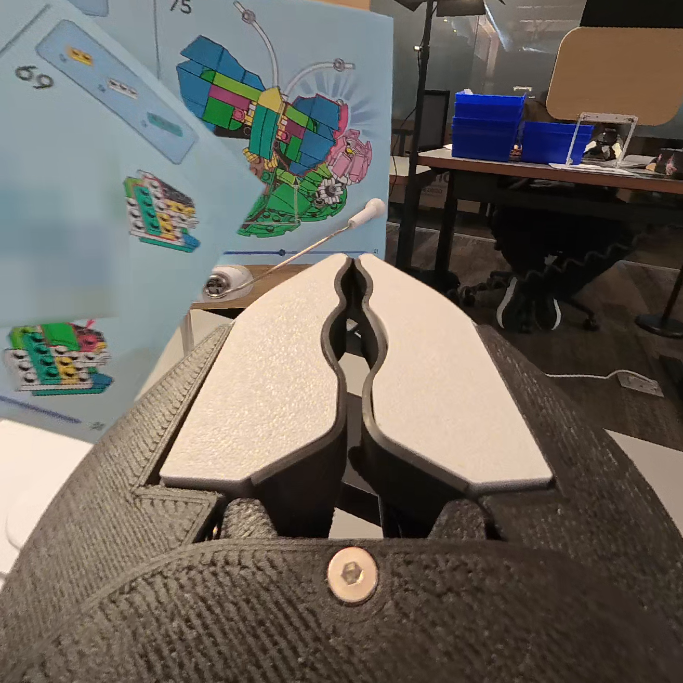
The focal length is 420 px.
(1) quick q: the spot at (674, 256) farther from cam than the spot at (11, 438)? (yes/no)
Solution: yes
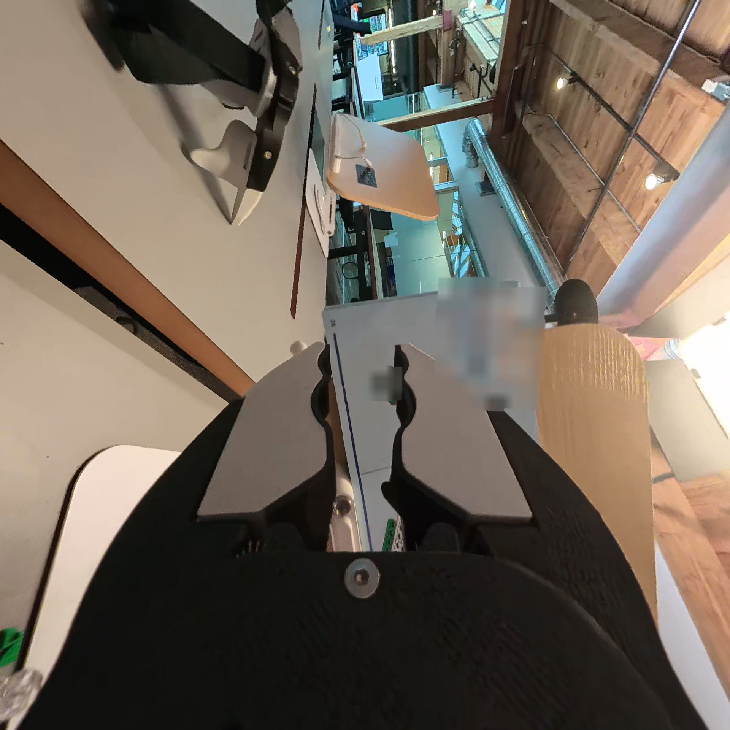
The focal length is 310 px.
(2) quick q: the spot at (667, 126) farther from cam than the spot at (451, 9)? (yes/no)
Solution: no
